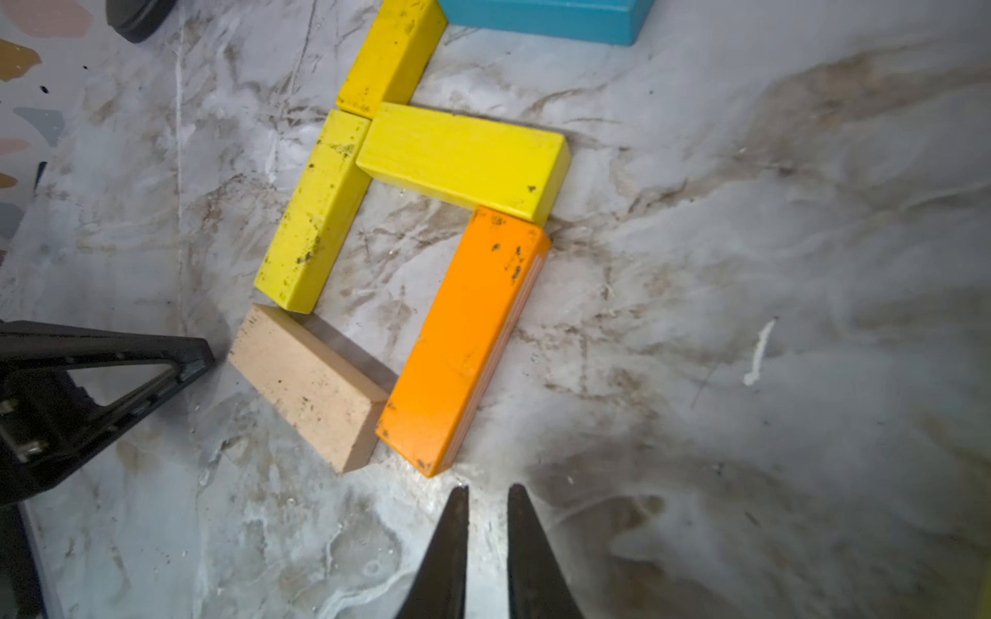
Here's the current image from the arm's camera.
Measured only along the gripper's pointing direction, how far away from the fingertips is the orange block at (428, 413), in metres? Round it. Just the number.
0.03
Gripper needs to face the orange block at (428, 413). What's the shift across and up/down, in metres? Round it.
left 0.02 and up 0.00
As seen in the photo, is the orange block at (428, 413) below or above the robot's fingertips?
above
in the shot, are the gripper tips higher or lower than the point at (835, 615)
higher
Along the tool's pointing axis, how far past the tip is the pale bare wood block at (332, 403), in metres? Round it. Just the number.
0.04
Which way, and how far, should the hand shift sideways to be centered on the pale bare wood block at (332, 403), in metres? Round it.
left 0.06
